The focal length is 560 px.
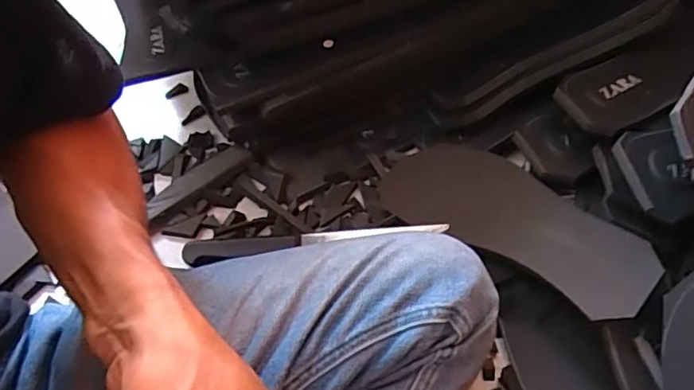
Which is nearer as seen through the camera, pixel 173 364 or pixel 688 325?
pixel 173 364

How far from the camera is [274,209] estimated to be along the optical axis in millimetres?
573

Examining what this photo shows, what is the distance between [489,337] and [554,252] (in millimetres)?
103

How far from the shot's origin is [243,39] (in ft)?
1.769

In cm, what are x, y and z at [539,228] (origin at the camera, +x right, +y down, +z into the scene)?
(16.0, 2.7, 46.2)

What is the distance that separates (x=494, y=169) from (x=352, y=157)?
0.520 ft

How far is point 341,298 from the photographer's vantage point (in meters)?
0.376

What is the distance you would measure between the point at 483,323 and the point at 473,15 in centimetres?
33.7

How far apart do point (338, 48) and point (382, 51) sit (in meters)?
0.045

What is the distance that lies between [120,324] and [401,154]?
39.7cm

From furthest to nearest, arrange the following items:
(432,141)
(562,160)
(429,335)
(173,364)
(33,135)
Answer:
(432,141)
(562,160)
(429,335)
(33,135)
(173,364)

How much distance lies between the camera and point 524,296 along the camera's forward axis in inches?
19.28

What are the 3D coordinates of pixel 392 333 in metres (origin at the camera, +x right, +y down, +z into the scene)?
(0.030, 0.091, 0.365)

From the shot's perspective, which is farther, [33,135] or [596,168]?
[596,168]

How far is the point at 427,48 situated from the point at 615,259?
28.2 cm

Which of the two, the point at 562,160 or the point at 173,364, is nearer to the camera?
the point at 173,364

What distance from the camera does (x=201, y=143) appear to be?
64.4cm

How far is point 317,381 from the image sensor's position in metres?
0.365

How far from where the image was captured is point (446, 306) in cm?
36.6

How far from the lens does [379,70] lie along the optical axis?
22.71 inches

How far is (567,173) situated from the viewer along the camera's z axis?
49.8 cm

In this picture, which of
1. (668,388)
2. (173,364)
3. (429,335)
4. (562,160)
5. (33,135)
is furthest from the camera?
(562,160)

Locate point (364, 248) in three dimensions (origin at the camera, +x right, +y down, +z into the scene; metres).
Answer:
(0.013, 0.039, 0.406)
